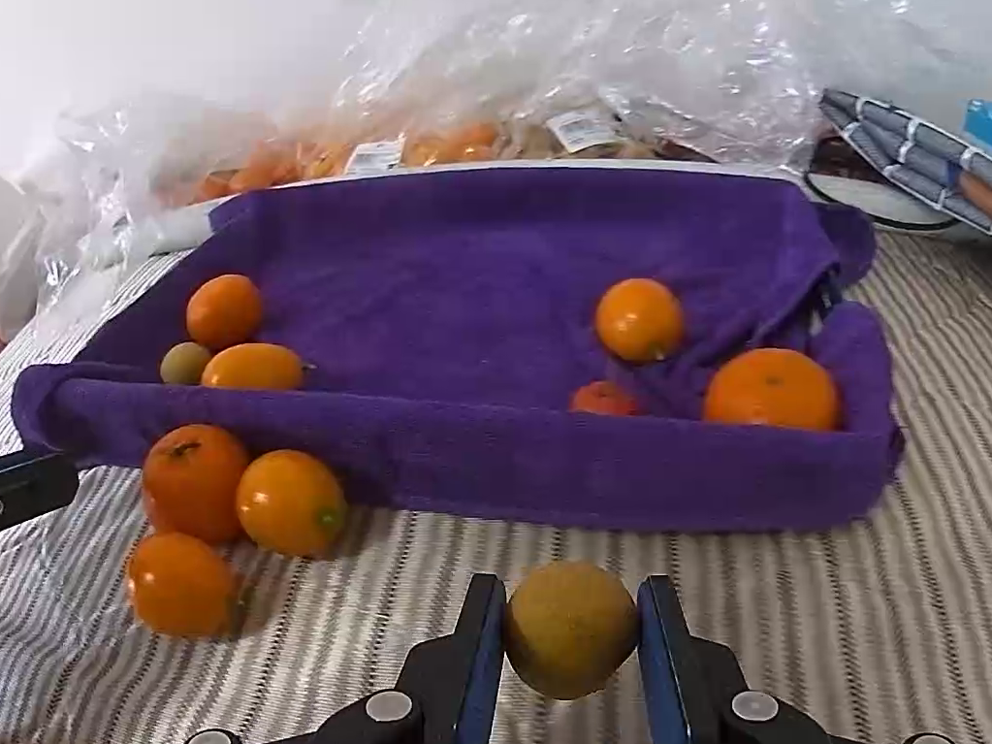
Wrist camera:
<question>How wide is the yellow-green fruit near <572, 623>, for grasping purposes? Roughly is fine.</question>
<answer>1 in</answer>
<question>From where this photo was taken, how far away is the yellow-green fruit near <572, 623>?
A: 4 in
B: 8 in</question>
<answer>A: 4 in</answer>
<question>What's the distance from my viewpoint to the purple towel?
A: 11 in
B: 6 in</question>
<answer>A: 11 in</answer>
